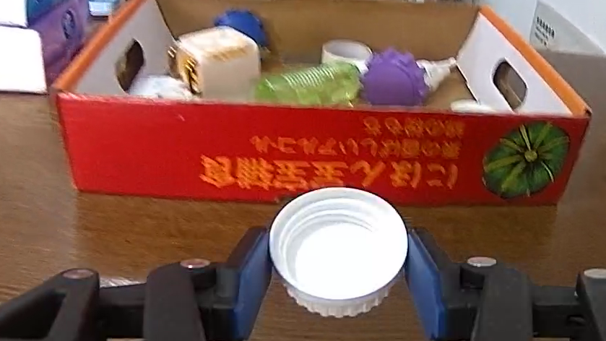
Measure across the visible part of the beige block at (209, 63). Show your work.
Real size: about 5.8 cm
Edge pixels: (174, 62), (261, 65)
Size in pixels = sqrt((261 - 174)^2 + (65 - 62)^2) = 87 px
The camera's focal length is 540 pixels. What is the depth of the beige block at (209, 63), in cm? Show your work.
Distance = focal length * real size / size in pixels = 540 * 5.8 / 87 = 36.0 cm
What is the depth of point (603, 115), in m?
0.487
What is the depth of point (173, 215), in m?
0.307
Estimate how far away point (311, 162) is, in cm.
31.4
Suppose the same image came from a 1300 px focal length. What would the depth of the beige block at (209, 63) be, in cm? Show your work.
Distance = focal length * real size / size in pixels = 1300 * 5.8 / 87 = 86.7 cm
